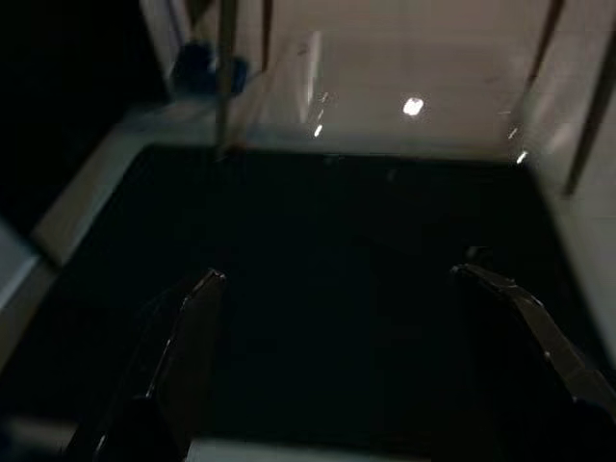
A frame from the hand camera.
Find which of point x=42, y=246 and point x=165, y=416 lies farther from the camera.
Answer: point x=42, y=246
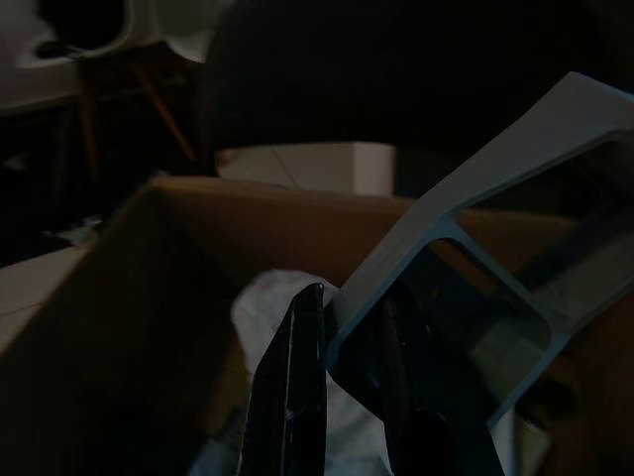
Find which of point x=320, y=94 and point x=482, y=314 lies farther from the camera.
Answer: point x=320, y=94
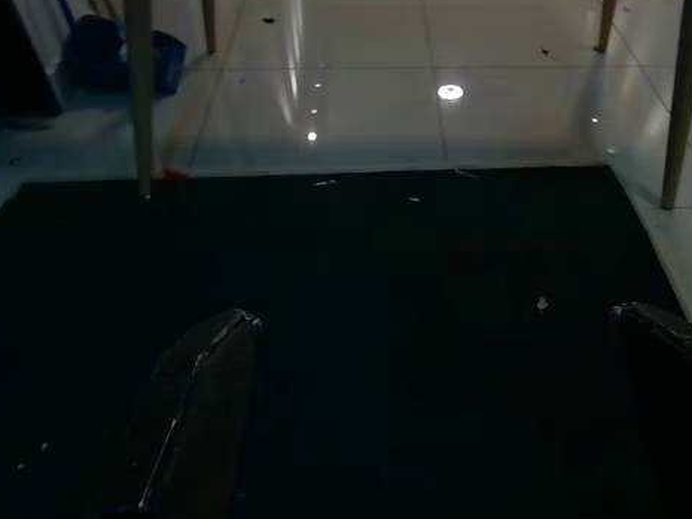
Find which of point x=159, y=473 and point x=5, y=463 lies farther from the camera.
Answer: point x=5, y=463
